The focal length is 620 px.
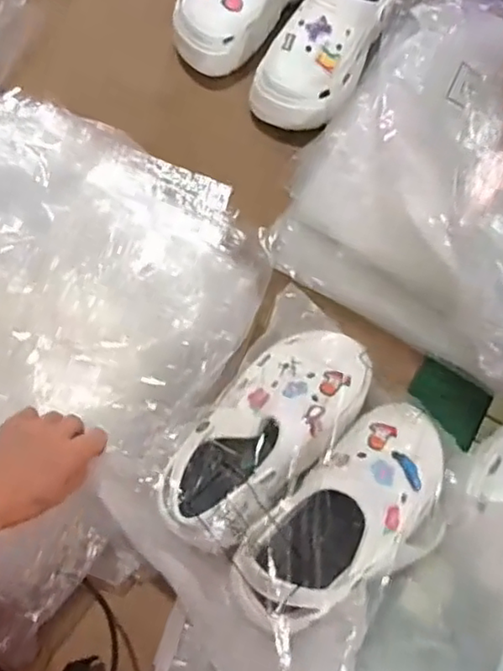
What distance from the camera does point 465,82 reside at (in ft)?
2.468

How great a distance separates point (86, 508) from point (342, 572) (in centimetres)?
23.5

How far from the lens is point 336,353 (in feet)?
1.967

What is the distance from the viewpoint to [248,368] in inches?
24.93

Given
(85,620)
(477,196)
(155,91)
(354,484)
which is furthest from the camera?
(155,91)

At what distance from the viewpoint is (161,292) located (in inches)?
23.14

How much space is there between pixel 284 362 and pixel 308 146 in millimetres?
283

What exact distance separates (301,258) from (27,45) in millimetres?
431

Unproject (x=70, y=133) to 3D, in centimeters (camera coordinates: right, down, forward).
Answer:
(-20.4, -22.8, 66.9)

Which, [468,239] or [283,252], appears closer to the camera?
[468,239]

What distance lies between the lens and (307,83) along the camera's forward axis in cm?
70.7

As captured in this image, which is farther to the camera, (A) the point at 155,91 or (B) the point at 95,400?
(A) the point at 155,91

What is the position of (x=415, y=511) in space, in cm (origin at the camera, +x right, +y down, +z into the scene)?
(14.9, 16.1, 58.9)

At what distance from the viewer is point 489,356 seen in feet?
1.992

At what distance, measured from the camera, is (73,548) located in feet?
1.858

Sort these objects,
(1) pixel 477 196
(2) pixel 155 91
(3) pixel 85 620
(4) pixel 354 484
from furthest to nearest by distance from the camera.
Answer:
1. (2) pixel 155 91
2. (1) pixel 477 196
3. (3) pixel 85 620
4. (4) pixel 354 484

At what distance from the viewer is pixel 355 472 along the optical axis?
1.828 feet

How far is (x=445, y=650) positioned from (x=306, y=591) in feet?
0.472

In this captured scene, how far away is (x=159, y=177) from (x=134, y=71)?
0.619 ft

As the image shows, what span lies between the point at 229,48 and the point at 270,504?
21.01 inches

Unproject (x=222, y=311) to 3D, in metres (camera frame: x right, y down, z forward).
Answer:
(-0.030, -0.025, 0.609)

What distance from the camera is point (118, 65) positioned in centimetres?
76.3

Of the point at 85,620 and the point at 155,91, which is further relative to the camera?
the point at 155,91
